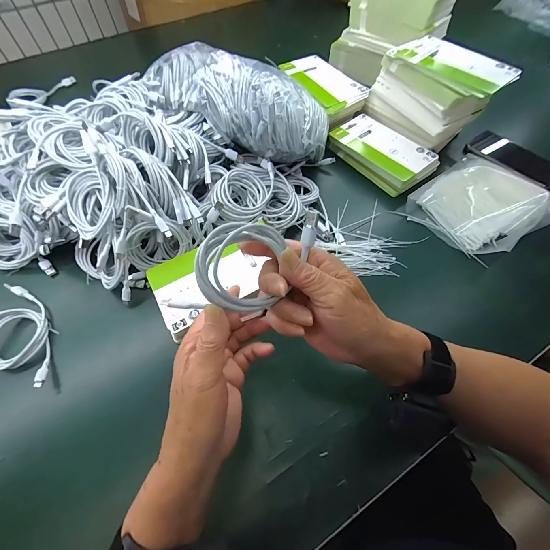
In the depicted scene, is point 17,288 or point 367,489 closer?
point 367,489

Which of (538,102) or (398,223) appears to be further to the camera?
(538,102)

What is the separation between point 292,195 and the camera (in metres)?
0.489

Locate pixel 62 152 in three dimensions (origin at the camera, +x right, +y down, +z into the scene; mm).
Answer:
(-292, -169, 410)

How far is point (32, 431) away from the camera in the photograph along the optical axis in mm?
356

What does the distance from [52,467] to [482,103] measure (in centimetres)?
80.5

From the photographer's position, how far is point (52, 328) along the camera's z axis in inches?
16.16

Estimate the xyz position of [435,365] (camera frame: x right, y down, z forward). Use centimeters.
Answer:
(14.8, 8.4, 27.5)

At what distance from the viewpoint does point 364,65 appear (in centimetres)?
67.6

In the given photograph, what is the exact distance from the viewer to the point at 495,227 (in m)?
0.447

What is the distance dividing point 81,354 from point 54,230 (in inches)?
7.19

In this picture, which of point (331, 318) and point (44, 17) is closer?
point (331, 318)

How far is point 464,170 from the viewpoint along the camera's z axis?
1.679ft

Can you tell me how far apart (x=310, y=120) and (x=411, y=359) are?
1.305ft

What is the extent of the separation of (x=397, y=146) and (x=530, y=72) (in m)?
0.662

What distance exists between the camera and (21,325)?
42.0cm

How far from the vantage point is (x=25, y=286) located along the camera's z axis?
0.445 meters

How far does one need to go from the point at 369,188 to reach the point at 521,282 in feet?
0.957

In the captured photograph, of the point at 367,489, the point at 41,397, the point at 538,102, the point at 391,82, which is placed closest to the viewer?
the point at 367,489

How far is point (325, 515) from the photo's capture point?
0.304 metres

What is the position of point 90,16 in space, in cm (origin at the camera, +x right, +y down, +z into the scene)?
(-72.0, -100.7, 116.1)

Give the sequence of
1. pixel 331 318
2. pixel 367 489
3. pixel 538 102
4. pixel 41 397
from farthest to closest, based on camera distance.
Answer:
1. pixel 538 102
2. pixel 41 397
3. pixel 367 489
4. pixel 331 318

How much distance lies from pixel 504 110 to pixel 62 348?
1.295m
